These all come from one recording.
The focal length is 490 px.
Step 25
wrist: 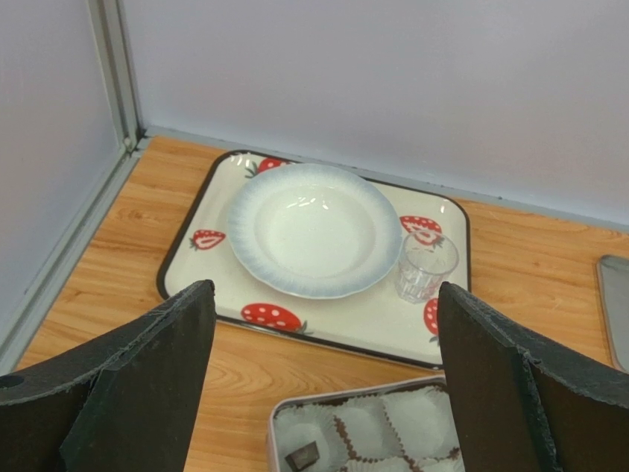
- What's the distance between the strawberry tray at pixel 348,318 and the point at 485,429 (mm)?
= 445
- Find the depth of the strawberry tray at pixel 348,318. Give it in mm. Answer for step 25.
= 544
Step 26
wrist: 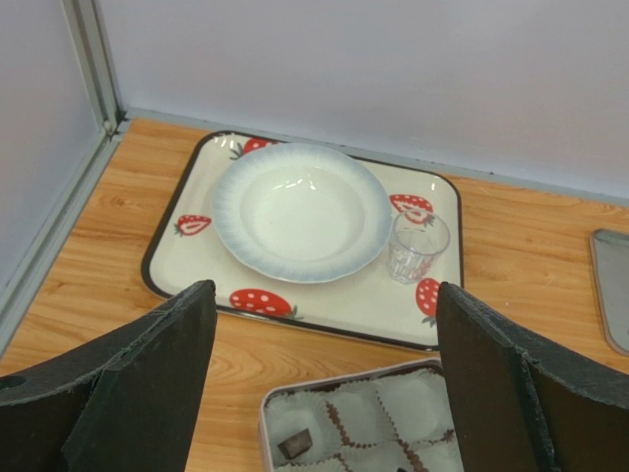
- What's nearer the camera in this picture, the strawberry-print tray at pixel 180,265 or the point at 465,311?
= point at 465,311
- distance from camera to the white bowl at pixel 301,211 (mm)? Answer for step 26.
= 590
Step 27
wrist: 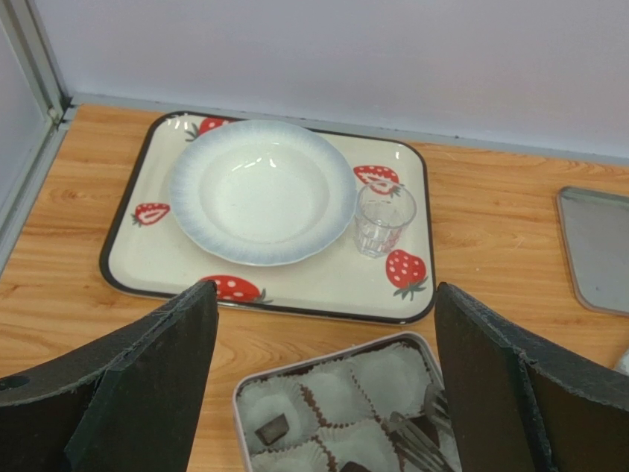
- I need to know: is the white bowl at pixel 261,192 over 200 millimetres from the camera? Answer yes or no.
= yes
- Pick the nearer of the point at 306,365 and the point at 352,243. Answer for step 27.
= point at 306,365
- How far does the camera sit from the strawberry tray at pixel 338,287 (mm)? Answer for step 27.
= 527
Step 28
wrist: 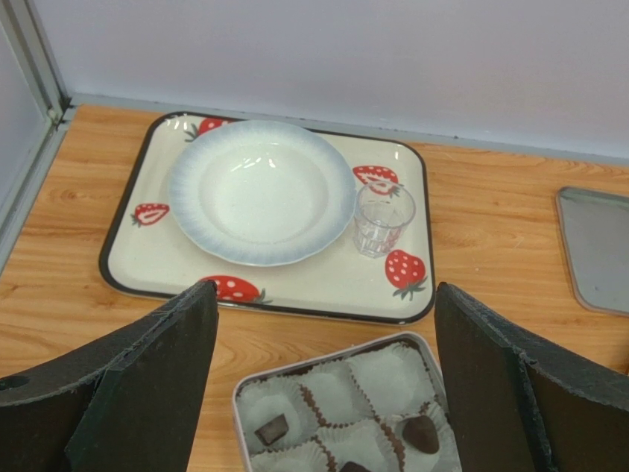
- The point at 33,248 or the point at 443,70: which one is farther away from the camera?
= point at 443,70
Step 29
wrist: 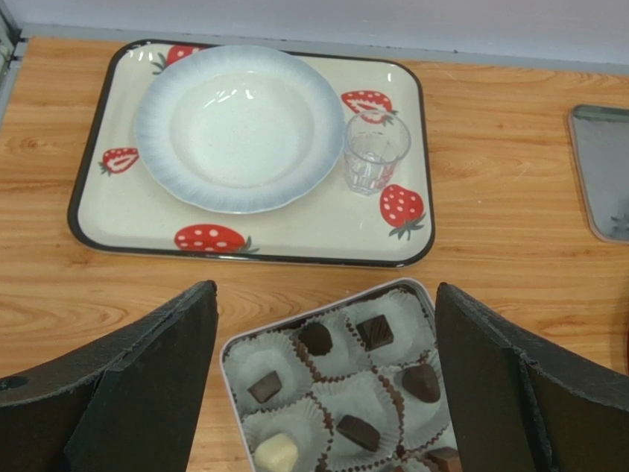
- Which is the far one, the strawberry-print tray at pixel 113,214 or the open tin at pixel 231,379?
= strawberry-print tray
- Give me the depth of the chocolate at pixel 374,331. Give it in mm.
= 420
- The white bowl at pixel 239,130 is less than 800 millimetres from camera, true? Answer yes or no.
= yes
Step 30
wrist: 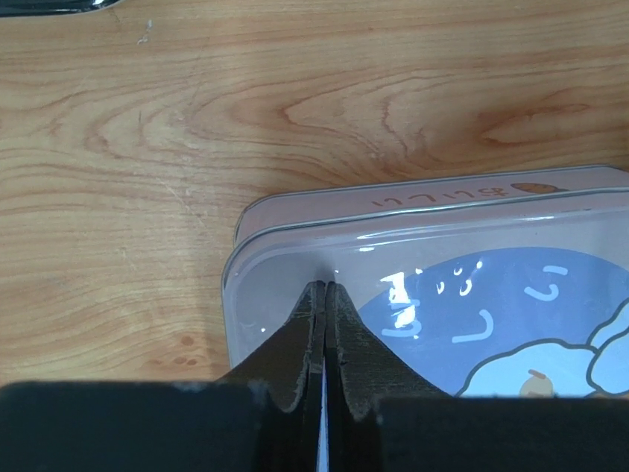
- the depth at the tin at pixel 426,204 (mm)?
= 164
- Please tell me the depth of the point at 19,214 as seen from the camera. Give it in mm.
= 194
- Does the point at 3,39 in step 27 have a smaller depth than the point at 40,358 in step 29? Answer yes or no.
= no
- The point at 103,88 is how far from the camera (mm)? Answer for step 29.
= 534
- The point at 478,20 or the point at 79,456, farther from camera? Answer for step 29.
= point at 478,20
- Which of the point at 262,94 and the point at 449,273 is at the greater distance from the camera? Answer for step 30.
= point at 262,94
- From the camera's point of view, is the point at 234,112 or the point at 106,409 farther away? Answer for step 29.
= point at 234,112
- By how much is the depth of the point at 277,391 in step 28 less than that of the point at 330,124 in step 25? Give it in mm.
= 248
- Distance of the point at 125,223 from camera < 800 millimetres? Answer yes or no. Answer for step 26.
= yes
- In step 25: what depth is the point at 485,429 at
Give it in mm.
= 102
